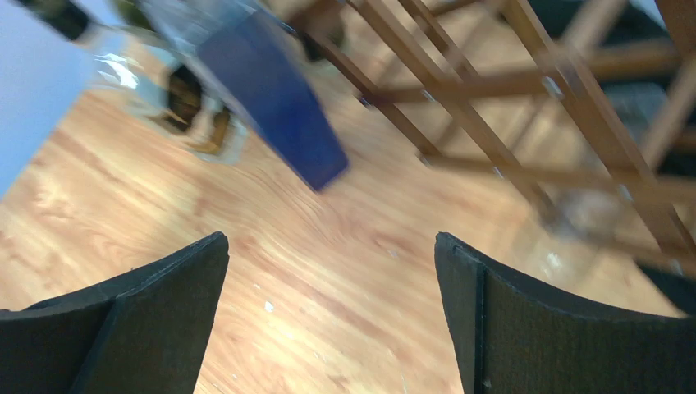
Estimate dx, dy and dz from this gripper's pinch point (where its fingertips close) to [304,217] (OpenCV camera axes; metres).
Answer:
(-0.044, 0.009, 0.295)

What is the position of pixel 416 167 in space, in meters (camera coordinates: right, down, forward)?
(0.088, -0.033, 0.434)

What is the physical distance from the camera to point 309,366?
0.392 metres

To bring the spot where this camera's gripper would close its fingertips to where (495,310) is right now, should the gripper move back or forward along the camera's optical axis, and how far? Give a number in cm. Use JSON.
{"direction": "back", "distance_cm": 5.9}

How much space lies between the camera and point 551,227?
382mm

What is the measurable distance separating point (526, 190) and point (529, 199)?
0.067 feet

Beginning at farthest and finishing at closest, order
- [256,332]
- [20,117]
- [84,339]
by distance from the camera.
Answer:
[20,117] → [256,332] → [84,339]

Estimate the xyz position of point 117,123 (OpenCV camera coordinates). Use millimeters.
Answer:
(-357, -112, 551)

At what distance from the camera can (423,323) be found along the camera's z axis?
0.382 meters

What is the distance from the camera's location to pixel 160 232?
1.572ft

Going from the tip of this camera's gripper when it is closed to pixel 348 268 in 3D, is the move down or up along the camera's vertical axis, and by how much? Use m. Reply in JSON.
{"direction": "down", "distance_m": 0.067}

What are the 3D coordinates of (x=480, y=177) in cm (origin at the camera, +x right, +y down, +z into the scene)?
(16.0, -2.0, 41.4)

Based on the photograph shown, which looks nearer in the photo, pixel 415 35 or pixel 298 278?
pixel 415 35

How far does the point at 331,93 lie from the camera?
488 mm

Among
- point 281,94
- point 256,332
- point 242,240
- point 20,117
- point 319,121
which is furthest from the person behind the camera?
point 20,117

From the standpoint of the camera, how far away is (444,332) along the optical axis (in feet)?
1.232

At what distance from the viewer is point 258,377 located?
400 millimetres

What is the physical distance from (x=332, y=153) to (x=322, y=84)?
0.153m

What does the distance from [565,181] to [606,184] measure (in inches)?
1.37

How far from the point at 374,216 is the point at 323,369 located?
7.16 inches

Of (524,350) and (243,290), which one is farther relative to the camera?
(243,290)

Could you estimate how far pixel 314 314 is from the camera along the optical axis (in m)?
0.407

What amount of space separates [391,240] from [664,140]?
0.845 ft

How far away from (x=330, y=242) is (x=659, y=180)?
308 millimetres

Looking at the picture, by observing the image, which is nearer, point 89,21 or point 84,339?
point 84,339

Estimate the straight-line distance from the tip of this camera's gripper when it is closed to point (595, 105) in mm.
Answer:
164

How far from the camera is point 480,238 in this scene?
396 mm
